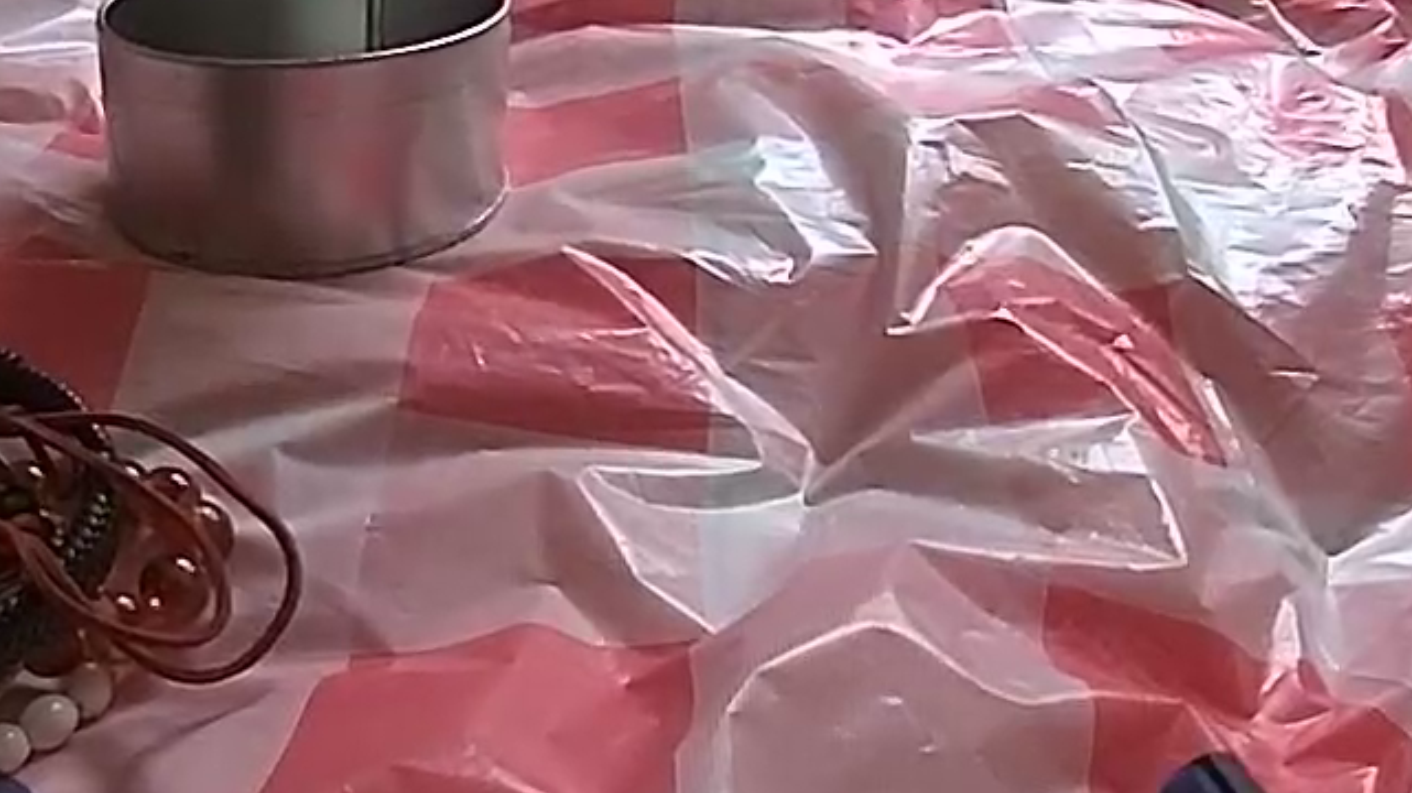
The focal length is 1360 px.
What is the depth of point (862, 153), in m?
0.314
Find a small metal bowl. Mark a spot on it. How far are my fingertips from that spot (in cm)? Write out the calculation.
Where the fingertips would meet: pixel (610, 781), depth ≈ 12.9 cm
Small metal bowl: pixel (305, 115), depth ≈ 27.4 cm
Ahead = object depth - fingertip depth = 27.4 - 12.9 = 14.5 cm
Right of the fingertips ≈ -6.2 cm
Down from the fingertips ≈ -9.7 cm
Straight-line distance = √(ahead² + right² + down²) = √(14.5² + (-6.2)² + (-9.7)²) = 18.5 cm
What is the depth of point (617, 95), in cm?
37.4
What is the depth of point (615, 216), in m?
0.308
